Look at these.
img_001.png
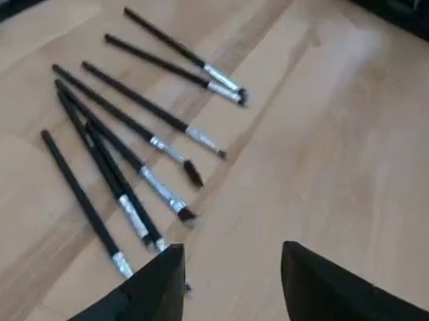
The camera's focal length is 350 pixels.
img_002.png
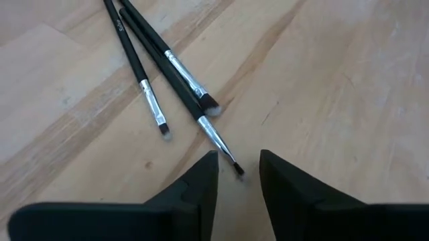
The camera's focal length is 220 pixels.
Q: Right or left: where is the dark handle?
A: Left.
